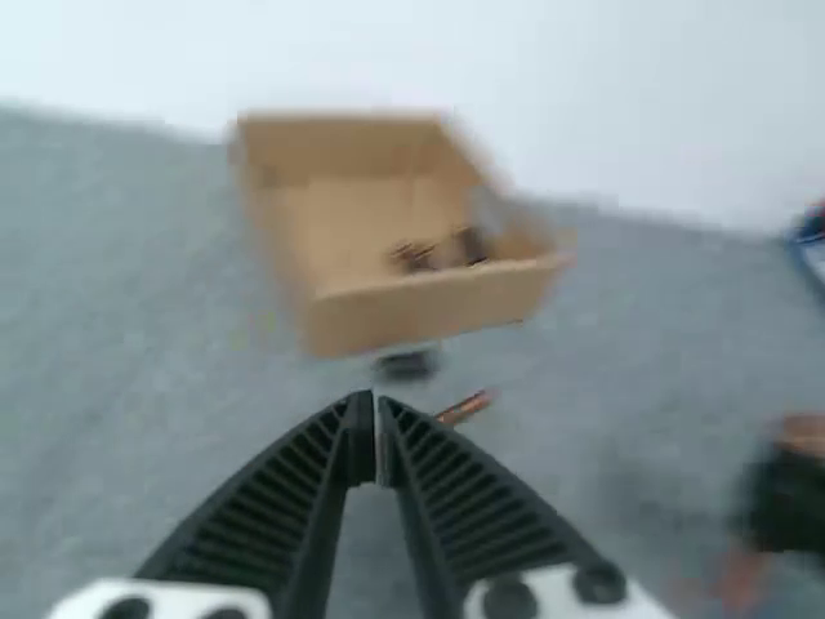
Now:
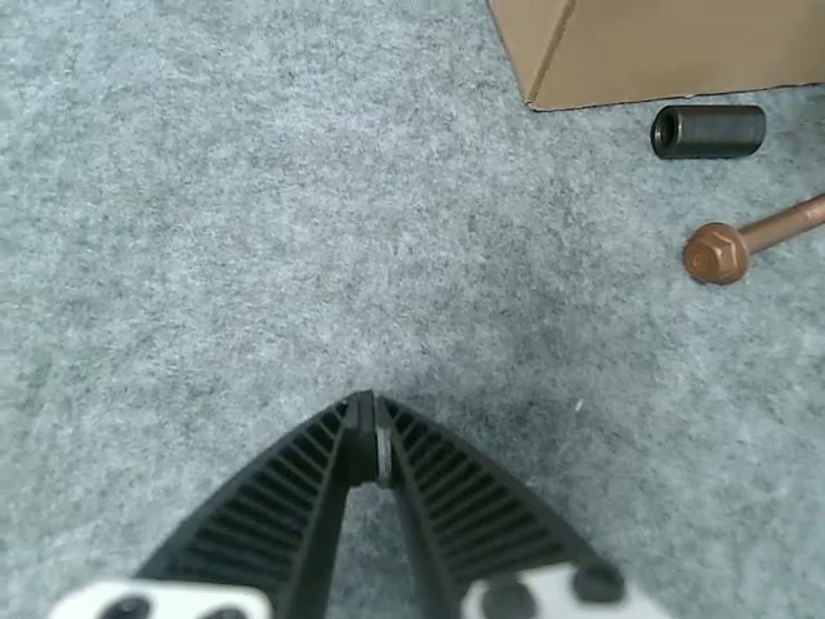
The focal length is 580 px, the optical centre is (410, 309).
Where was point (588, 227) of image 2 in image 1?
hidden
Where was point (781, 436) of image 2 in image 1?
hidden
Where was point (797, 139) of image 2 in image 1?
[464, 364]
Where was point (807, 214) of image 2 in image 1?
[462, 409]
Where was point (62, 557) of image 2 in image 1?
out of view
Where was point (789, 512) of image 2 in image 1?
hidden
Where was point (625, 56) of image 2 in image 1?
[357, 331]
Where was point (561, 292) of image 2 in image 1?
hidden
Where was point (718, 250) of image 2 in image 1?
hidden
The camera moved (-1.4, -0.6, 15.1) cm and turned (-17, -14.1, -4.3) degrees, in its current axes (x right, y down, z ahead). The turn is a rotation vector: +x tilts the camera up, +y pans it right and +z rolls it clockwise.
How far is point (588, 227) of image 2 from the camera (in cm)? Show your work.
Match in image 1: hidden, so can't triangulate
Depth by eye ≈ 19.9 cm
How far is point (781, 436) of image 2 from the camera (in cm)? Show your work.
Match in image 1: hidden, so can't triangulate
Depth by eye ≈ 17.7 cm
